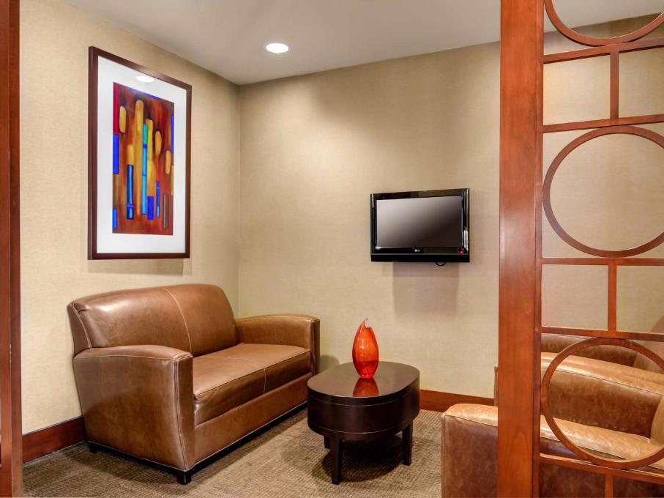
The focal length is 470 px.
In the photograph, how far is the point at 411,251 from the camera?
3.56 m

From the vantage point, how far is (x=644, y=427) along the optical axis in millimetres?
1862

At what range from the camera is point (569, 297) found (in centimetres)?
317

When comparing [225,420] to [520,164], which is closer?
[520,164]

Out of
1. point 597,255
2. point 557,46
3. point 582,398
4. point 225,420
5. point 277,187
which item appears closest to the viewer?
point 597,255

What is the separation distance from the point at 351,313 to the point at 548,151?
190 cm

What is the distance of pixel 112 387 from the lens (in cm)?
259

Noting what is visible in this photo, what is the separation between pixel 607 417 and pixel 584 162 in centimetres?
175

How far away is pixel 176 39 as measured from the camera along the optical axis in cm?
340

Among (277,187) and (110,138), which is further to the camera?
(277,187)

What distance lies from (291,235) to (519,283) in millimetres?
2998

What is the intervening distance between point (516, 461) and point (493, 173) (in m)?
2.47

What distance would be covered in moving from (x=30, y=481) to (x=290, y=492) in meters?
1.34

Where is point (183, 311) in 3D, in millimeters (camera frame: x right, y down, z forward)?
(-1052, 443, 3342)

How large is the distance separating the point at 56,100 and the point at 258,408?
223cm

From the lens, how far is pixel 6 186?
2009 millimetres

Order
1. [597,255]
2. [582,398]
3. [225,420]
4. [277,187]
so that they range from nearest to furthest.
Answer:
[597,255]
[582,398]
[225,420]
[277,187]

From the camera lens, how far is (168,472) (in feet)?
8.34

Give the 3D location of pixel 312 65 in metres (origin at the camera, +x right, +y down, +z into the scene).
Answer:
(-0.16, -1.51, 3.89)

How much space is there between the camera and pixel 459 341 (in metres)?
3.51

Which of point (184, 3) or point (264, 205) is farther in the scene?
point (264, 205)

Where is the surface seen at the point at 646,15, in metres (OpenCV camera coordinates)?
(1.97, -1.46, 2.98)

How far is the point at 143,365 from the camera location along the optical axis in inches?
96.5
